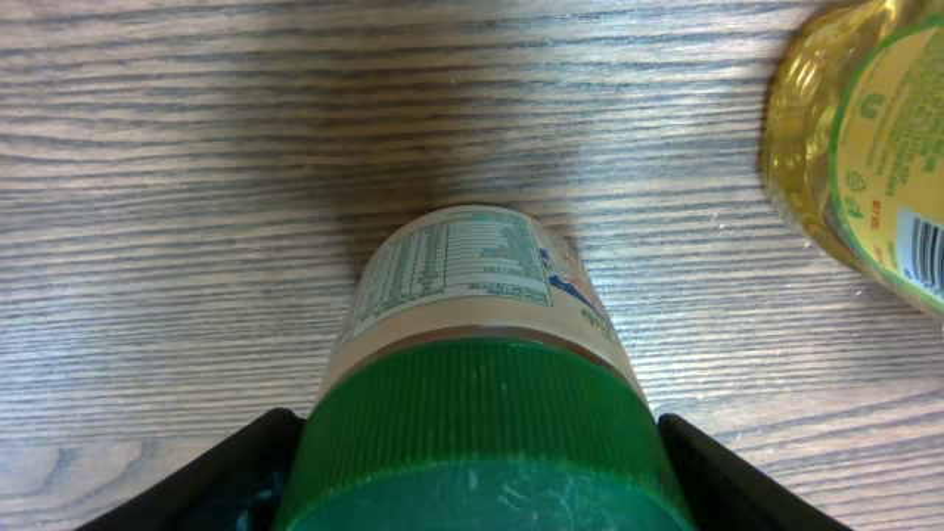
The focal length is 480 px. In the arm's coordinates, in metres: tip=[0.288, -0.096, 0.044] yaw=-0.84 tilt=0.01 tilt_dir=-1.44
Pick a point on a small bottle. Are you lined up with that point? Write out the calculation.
Small bottle: pixel (853, 134)
Where the gripper would land: (468, 297)
Offset right in the image ≈ 0.076 m
Offset up in the image ≈ 0.054 m
Image right, in the arm's axes = (cos(yaw), sin(yaw)) = (cos(-0.84), sin(-0.84)) = (0.667, -0.745)
Image up, in the arm's axes = (-sin(yaw), cos(yaw)) = (0.745, 0.667)
Move = offset right · image right + offset up · image up = 0.076 · (0.667, -0.745) + 0.054 · (0.745, 0.667) = (0.091, -0.021) m
Goal = tip + move = (0.288, -0.096) + (0.091, -0.021) = (0.379, -0.117) m
Length of the move = √(0.091² + (-0.021)²) = 0.093 m
Lined up (within 0.02 m)? 0.093 ≥ 0.02, so no
